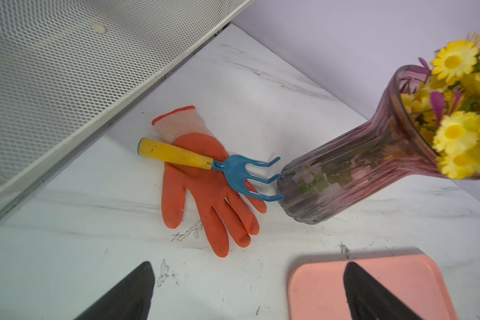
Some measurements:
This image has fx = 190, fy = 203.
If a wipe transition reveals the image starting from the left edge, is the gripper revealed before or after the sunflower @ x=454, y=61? Before.
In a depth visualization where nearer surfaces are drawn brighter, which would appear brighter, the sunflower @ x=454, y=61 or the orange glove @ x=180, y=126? The sunflower.
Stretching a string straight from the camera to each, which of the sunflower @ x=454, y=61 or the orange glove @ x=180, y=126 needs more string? The orange glove.
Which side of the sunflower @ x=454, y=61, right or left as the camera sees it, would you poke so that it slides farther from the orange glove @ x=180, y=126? Left.
